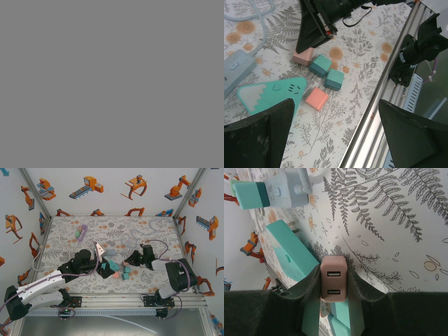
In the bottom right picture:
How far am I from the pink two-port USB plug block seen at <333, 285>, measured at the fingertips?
It's 2.4 centimetres.
